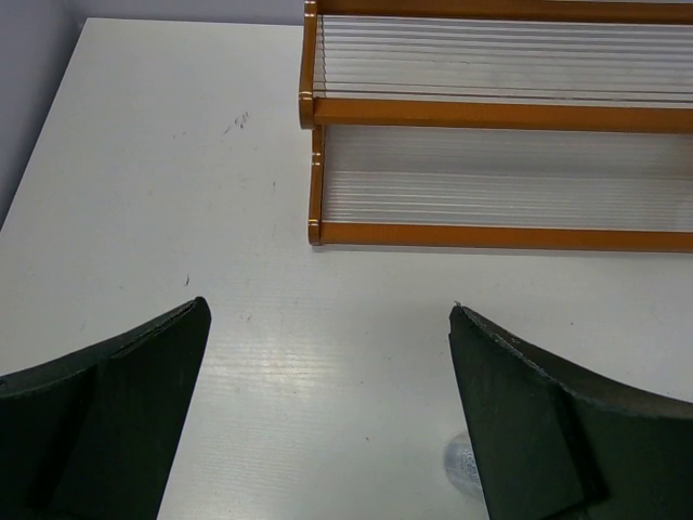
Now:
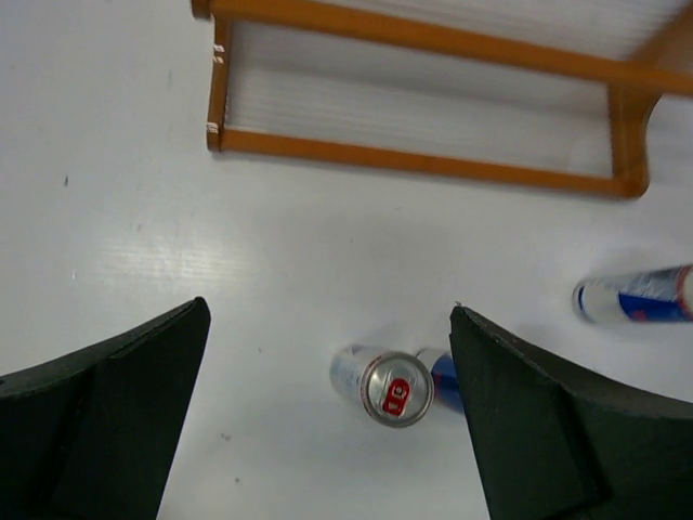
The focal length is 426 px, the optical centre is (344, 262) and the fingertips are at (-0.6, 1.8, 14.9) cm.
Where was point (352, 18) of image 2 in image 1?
[437, 109]
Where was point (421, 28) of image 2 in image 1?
[503, 108]
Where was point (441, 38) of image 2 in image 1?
[524, 114]
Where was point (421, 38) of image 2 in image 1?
[505, 116]
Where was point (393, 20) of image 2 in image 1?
[475, 105]
